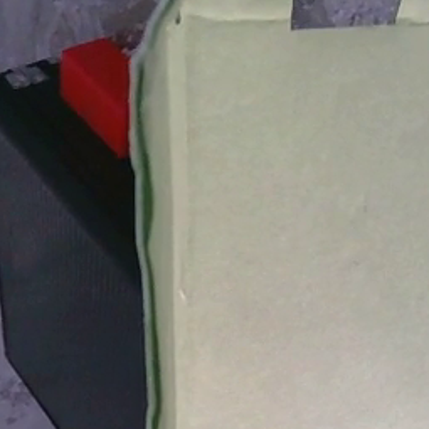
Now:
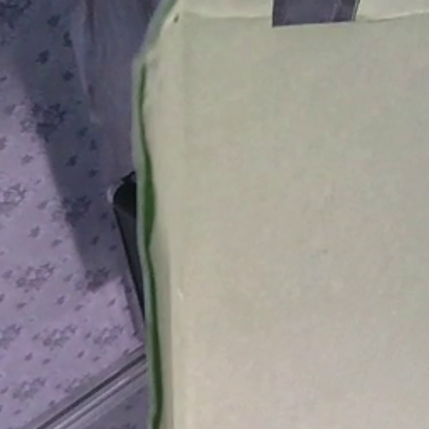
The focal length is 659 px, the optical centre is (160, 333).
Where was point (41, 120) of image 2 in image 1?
out of view
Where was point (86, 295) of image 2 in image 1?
out of view
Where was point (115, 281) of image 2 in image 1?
out of view
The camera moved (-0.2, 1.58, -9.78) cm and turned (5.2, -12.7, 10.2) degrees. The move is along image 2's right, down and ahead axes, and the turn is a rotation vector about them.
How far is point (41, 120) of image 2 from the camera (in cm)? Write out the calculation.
In image 1: out of view, so can't triangulate
Depth by eye ≈ 62.4 cm
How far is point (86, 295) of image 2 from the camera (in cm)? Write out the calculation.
In image 1: out of view, so can't triangulate
Depth by eye ≈ 82.4 cm
